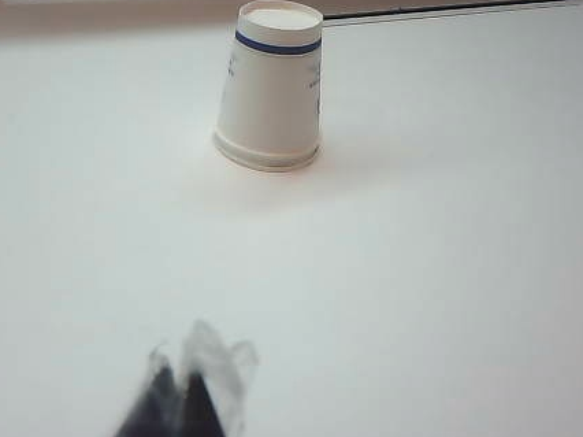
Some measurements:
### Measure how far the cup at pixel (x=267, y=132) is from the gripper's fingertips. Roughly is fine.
About 31 centimeters

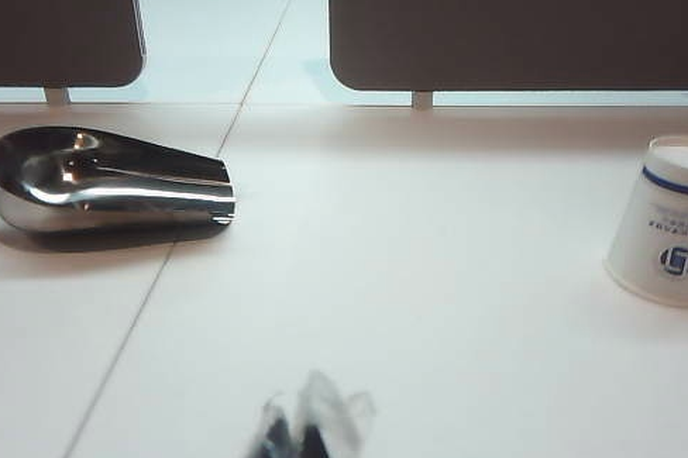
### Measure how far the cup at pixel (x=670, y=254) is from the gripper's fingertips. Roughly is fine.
About 35 centimeters

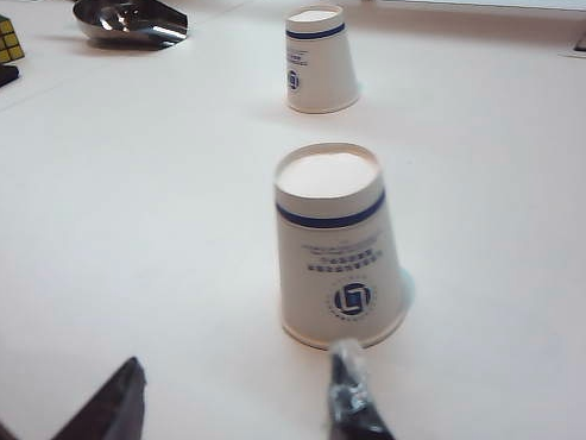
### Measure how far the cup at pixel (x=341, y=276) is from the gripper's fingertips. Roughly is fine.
About 17 centimeters

